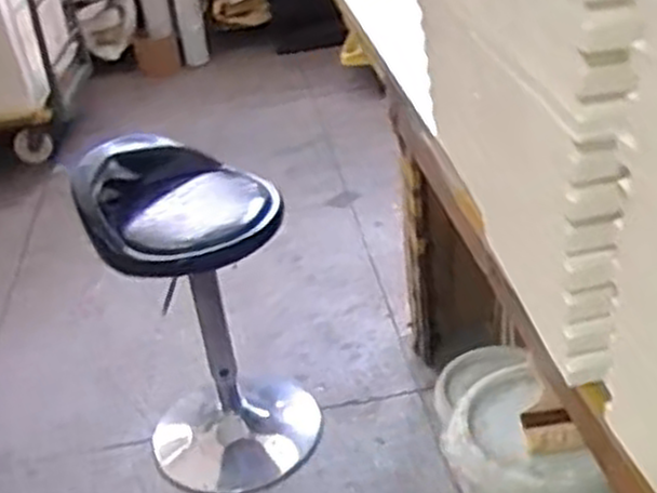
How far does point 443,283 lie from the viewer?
6.476 ft

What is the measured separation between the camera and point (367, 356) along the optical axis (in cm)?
209.0

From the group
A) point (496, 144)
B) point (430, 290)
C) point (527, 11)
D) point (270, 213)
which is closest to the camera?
point (527, 11)

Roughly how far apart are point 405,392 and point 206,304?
1.661ft

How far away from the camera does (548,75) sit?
0.696 metres

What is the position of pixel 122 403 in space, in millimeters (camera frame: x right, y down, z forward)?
(-499, 381, 2057)

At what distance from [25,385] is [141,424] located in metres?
0.403

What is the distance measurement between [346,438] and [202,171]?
630 mm

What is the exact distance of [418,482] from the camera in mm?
1673

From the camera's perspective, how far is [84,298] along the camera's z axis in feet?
7.939

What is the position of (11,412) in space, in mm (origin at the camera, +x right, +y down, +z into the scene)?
(-786, 411, 2102)

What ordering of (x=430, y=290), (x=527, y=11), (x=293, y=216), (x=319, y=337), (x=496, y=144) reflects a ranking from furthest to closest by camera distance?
(x=293, y=216), (x=319, y=337), (x=430, y=290), (x=496, y=144), (x=527, y=11)

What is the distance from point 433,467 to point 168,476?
583mm

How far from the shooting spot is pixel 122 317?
231.7 cm

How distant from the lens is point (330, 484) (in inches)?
68.22

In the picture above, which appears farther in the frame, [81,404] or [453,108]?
[81,404]

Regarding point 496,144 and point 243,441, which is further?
point 243,441

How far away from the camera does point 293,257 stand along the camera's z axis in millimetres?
2538

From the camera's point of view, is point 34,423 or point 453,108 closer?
point 453,108

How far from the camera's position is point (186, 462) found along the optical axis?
187.3 centimetres

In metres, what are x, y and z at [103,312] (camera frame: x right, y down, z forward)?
(-0.621, 0.183, 2.342)

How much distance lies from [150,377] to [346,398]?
494 millimetres

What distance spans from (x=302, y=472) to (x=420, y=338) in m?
0.467
